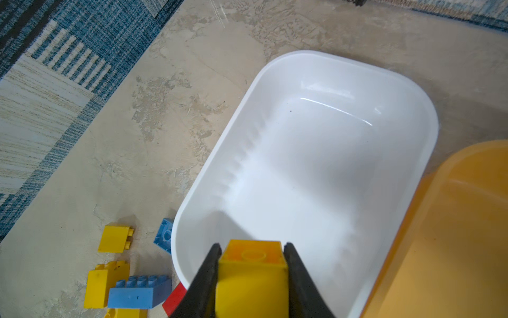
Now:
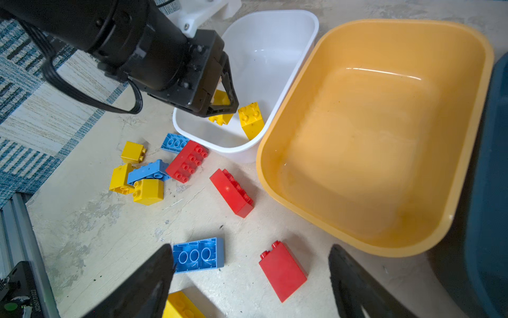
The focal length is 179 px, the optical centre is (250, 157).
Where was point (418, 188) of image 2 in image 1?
out of view
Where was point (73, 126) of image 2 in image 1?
[35, 155]
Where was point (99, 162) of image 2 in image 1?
[71, 229]
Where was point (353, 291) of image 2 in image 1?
on the gripper
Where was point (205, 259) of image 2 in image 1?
out of view
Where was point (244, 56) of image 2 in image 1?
[277, 106]
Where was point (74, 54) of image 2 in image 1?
[16, 63]
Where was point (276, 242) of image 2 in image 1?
out of view
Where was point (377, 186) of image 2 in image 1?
out of view
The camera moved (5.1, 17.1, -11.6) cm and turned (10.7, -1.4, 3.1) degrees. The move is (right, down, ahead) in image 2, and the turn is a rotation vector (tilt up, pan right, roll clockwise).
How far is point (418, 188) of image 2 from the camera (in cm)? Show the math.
Same point in image 1: out of view, so can't triangulate
Depth by eye ≈ 18.1 cm
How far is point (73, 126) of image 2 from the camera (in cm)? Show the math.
Same point in image 1: (35, 155)
Lens distortion: small
Without the rotation = (35, 155) rotated by (-10.7, 1.4, -3.1) degrees = (42, 200)
Disparity in y = 200 - 126 = 74 px
Pixels from centre = 200 - 157 = 43 px
Depth = (focal length · move down - pixels from centre · move ahead) / disparity = (179 · 17.1 - 43 · (-11.6)) / 74 = (3060.9 - (-498.8)) / 74 = 3559.7 / 74 = 48.1 cm
